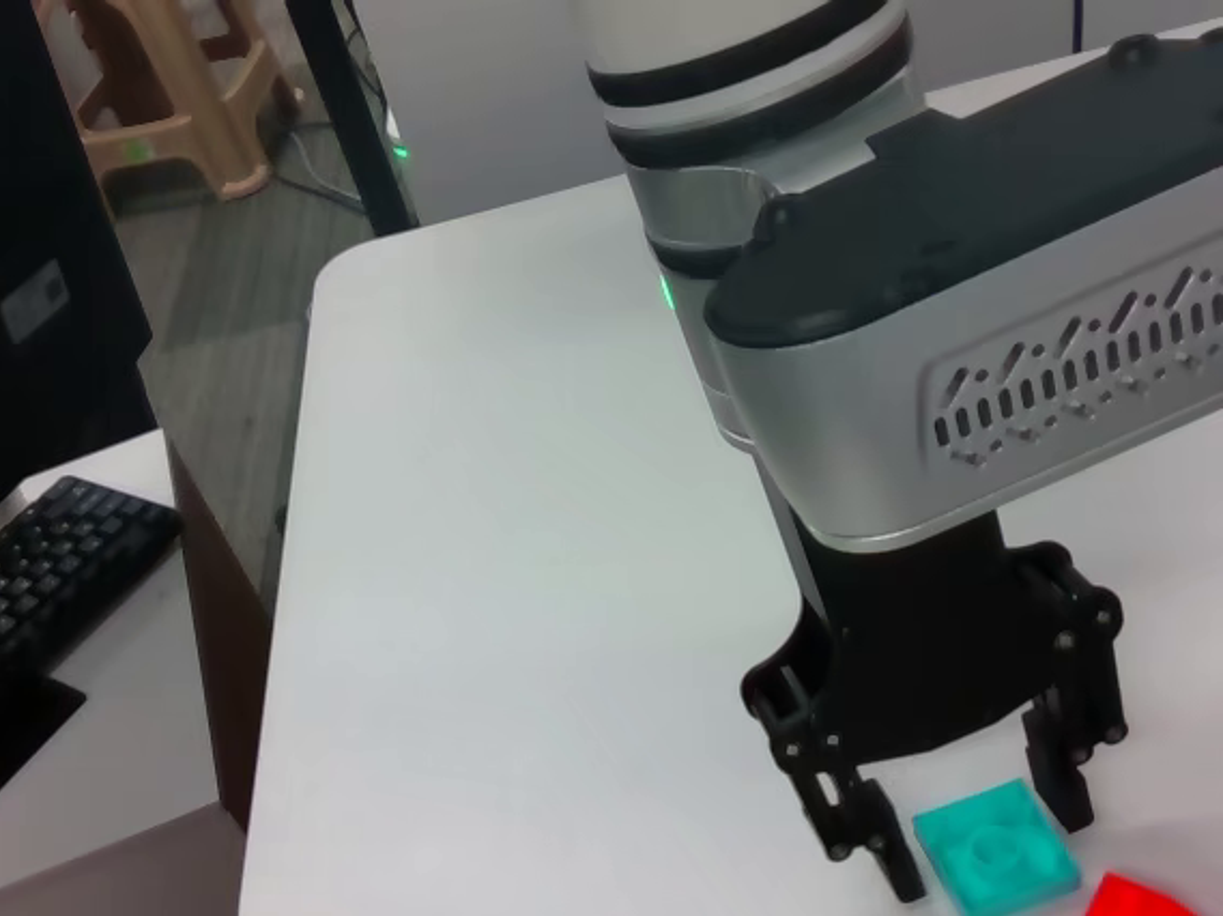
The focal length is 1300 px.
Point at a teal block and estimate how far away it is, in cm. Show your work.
Position in the image: (1000, 859)
Opposite edges: (938, 875), (1057, 831)
Size in the image = √((1057 - 938)² + (875 - 831)²) = 127 px
Actual size ≈ 3.3 cm
Distance = focal length · actual size / size in the image = 1300 · 3.3 / 127 = 33.8 cm
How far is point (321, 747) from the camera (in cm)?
43.7
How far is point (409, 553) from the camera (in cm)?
49.2
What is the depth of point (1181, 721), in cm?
36.8
